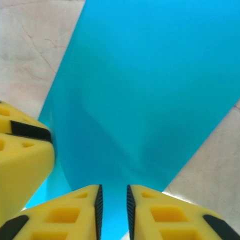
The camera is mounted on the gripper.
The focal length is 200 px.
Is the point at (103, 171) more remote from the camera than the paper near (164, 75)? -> Yes.
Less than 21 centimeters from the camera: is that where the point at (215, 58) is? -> Yes.
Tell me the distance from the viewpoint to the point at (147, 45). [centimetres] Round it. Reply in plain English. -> 10 centimeters from the camera.
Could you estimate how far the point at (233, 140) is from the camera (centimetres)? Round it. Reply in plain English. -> Depth: 9 centimeters.
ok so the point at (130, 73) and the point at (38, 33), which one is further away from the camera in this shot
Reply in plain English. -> The point at (38, 33) lies farther out.
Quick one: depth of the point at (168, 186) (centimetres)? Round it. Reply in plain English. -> Its depth is about 11 centimeters.
